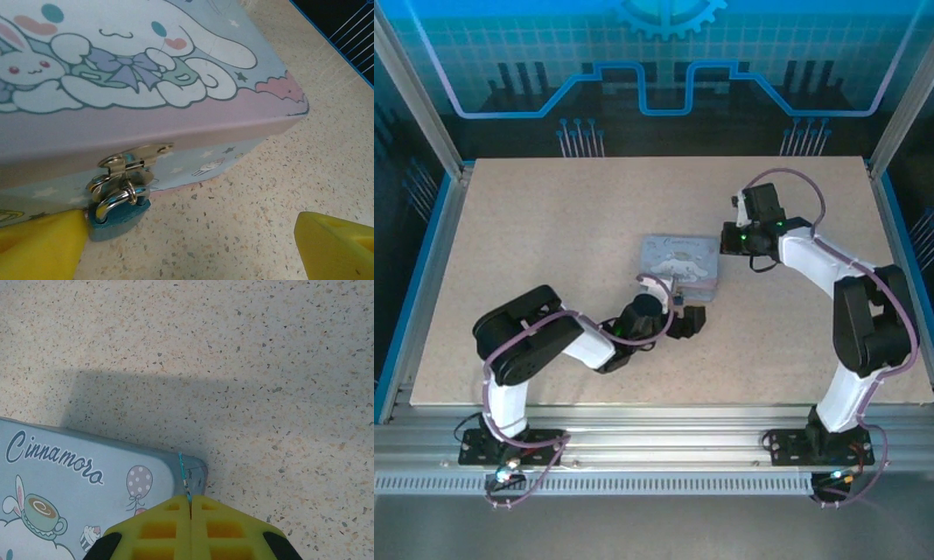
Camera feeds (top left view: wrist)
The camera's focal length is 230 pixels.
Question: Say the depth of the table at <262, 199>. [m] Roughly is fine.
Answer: It's about 0.16m away.

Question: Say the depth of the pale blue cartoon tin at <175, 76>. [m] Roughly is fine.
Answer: It's about 0.07m away.

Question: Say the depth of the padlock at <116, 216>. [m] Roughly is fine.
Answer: It's about 0.09m away.

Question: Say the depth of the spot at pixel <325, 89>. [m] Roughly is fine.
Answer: It's about 0.33m away.

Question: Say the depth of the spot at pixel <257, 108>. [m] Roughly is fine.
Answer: It's about 0.08m away.

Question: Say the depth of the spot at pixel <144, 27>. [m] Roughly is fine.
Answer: It's about 0.08m away.

